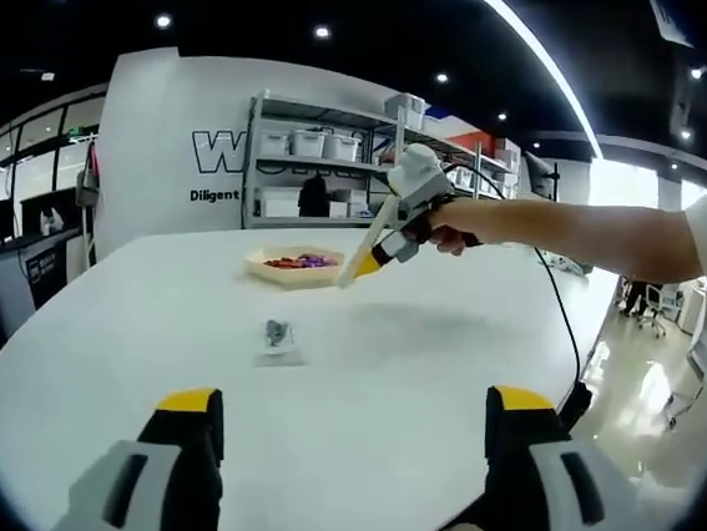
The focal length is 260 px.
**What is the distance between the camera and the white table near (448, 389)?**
208 millimetres.

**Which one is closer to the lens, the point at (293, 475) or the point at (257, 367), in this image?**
The point at (293, 475).

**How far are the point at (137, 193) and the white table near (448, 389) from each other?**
2877 millimetres.

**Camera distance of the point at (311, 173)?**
2807 millimetres.

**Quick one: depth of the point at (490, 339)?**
299 millimetres.

